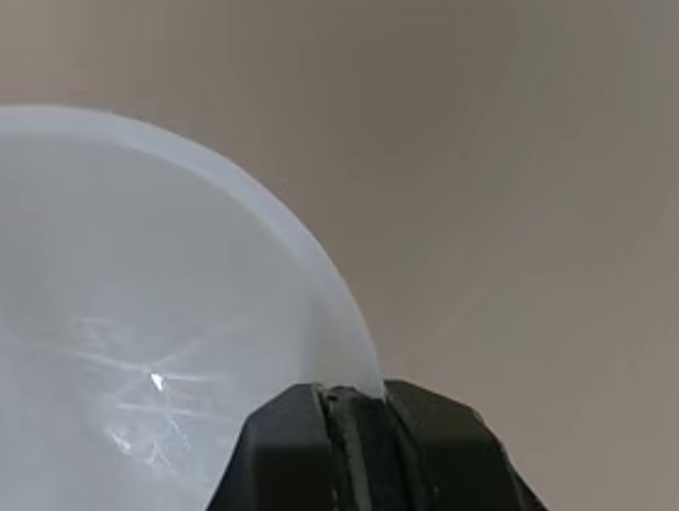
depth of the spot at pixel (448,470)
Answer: Approximately 0.070 m.
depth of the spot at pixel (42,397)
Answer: Approximately 0.109 m.
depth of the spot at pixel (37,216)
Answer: Approximately 0.106 m.
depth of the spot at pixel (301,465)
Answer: Approximately 0.071 m.
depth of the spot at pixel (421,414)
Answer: Approximately 0.079 m.
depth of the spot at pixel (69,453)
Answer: Approximately 0.110 m.
